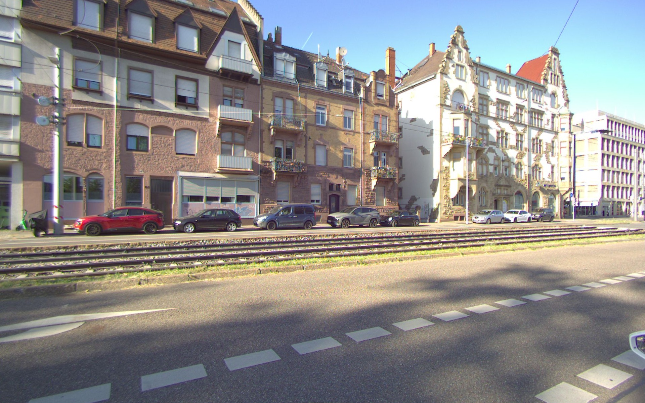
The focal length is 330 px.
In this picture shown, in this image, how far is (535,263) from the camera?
8335 millimetres

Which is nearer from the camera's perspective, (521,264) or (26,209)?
(521,264)

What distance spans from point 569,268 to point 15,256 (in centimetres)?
1425

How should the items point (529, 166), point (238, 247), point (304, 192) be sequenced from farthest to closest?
point (529, 166), point (304, 192), point (238, 247)

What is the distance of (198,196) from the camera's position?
97.0ft

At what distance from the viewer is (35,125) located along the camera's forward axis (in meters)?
19.8

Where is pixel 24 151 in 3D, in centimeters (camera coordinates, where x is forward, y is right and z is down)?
(1959, -1783, -295)

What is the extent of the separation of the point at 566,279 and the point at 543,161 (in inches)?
1976

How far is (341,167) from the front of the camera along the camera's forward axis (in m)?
30.9

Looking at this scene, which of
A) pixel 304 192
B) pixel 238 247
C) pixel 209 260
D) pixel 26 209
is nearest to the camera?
pixel 209 260

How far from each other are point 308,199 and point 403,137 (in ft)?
60.6

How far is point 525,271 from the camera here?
24.4ft

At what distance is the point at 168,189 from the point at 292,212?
29.8ft

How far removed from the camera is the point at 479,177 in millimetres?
40926

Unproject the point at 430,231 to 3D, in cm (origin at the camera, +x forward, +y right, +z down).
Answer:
(1901, 605, 154)

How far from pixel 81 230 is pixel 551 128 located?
57.7 meters

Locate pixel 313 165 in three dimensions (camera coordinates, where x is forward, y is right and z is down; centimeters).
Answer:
(2930, -102, -331)

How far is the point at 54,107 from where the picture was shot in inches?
693

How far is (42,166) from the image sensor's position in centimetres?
1999

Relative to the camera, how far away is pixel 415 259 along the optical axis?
8486 mm

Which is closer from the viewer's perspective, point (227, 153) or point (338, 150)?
point (227, 153)

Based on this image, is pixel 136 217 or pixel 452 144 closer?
pixel 136 217

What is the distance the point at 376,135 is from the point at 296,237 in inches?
794
